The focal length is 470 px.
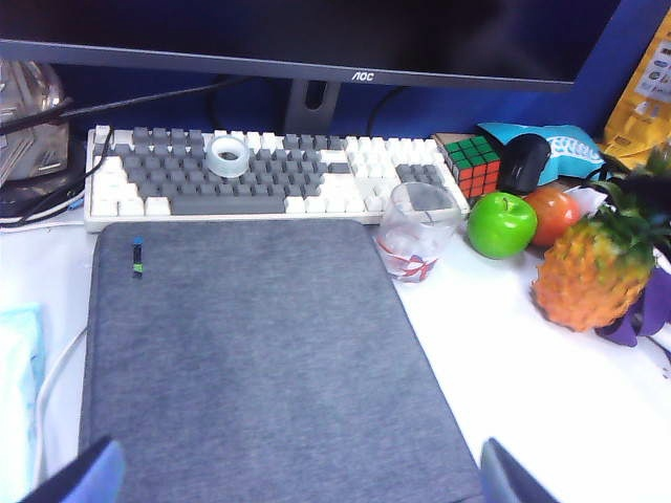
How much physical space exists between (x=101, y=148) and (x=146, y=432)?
31.0 centimetres

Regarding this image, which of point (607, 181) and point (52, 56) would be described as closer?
point (52, 56)

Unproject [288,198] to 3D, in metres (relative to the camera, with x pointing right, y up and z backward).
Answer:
(-0.062, 0.060, -0.527)

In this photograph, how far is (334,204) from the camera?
0.541 meters

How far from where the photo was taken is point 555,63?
57.2 cm

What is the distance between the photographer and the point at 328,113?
61.5 centimetres

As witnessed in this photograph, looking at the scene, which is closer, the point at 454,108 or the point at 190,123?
the point at 190,123

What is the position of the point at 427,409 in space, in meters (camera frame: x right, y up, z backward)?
(0.068, -0.129, -0.393)

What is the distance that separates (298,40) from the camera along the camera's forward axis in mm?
431

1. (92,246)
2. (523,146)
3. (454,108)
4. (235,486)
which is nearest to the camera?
(235,486)

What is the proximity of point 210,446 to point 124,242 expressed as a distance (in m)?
0.211

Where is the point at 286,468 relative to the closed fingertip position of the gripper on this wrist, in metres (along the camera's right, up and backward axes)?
(-0.031, -0.113, -0.238)

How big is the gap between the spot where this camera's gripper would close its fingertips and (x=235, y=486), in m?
0.256

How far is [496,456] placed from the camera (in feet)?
0.287

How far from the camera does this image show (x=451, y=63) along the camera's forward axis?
514 millimetres

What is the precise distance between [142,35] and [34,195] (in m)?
0.195

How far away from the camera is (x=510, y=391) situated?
46.0 centimetres

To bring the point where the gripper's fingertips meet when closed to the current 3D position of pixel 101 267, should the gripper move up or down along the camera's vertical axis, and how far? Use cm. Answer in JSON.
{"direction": "up", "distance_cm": 2.5}

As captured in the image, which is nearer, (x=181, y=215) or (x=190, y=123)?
(x=181, y=215)

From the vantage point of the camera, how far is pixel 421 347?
1.439 ft

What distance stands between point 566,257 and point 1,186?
56.0 cm

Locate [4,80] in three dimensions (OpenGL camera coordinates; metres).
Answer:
(-0.287, 0.146, -0.401)

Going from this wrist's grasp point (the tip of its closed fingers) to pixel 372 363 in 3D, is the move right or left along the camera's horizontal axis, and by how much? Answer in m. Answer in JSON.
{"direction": "right", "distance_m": 0.034}

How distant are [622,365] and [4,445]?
0.559 metres

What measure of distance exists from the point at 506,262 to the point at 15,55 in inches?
21.39

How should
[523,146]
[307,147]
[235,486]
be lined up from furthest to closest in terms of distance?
[523,146], [307,147], [235,486]

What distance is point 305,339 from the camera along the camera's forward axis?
416 millimetres
